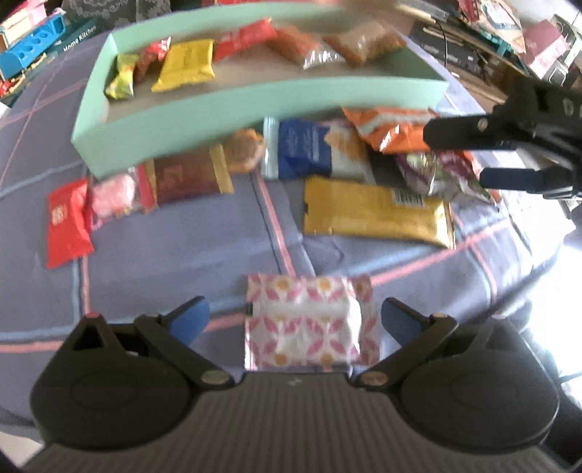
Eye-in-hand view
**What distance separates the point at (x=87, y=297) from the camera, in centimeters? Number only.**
15.2

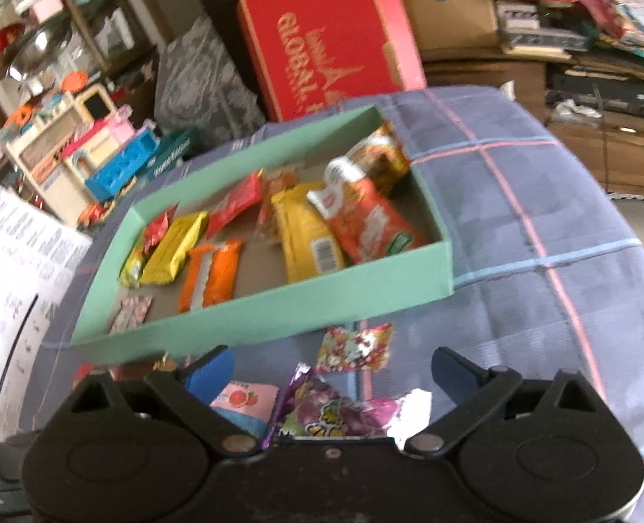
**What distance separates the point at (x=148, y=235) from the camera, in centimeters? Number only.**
37.6

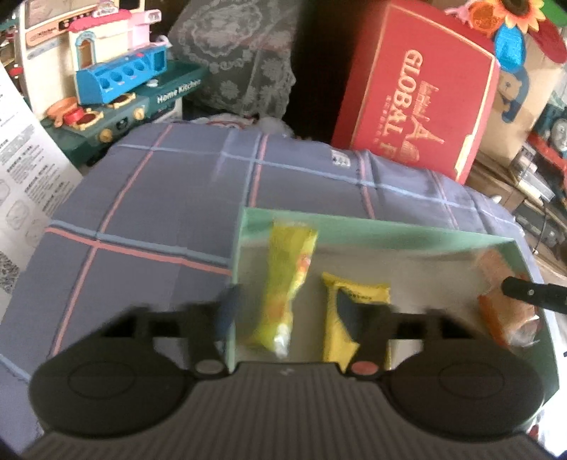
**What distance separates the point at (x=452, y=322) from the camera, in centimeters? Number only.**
7.5

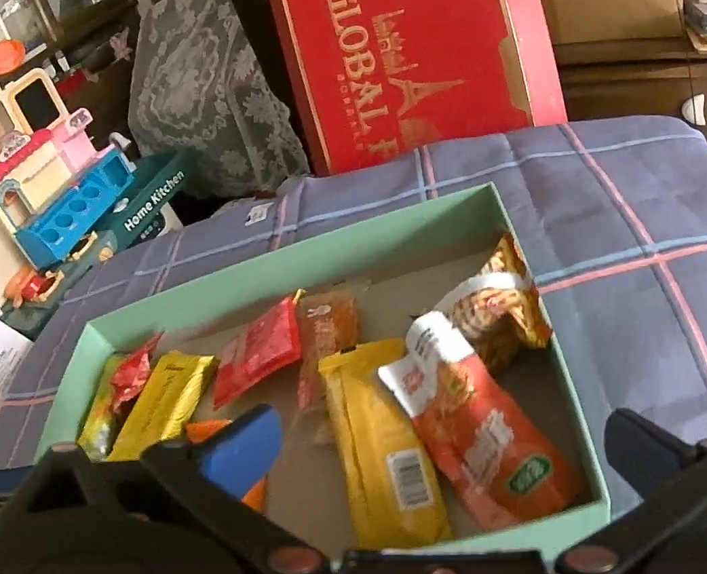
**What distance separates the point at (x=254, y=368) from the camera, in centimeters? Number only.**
33.6

